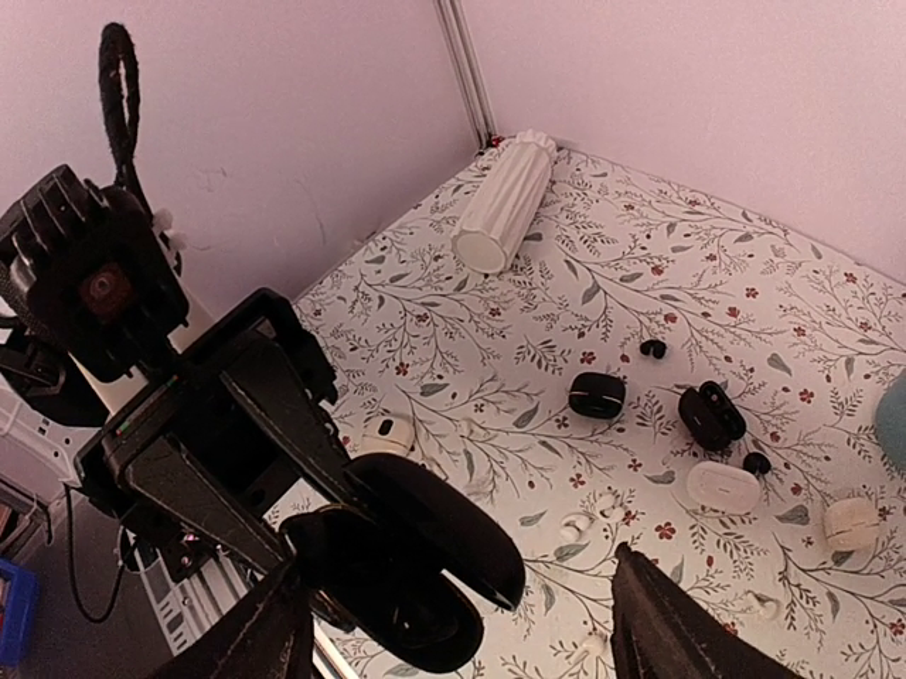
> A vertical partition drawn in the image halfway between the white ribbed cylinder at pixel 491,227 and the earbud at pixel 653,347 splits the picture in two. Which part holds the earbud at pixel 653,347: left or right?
right
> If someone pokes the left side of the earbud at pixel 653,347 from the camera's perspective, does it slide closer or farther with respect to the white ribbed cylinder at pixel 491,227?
farther
